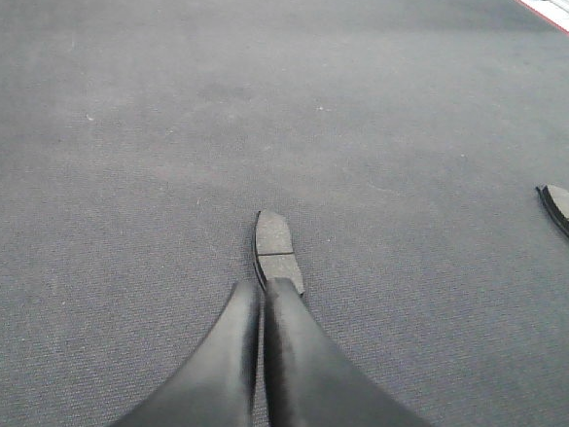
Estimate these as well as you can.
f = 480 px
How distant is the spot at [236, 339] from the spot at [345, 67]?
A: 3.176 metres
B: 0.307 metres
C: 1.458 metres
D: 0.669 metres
D: 0.669 metres

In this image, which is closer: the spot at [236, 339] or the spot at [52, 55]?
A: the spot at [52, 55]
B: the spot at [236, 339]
B: the spot at [236, 339]

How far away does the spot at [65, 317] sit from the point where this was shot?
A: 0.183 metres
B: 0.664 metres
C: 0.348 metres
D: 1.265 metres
C: 0.348 metres

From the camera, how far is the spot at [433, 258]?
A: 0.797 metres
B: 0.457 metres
B: 0.457 metres

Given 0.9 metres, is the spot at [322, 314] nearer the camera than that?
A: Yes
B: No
A: Yes

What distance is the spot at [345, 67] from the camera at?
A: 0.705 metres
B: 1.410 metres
A: 0.705 metres

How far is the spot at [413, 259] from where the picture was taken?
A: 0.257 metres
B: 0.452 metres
B: 0.452 metres

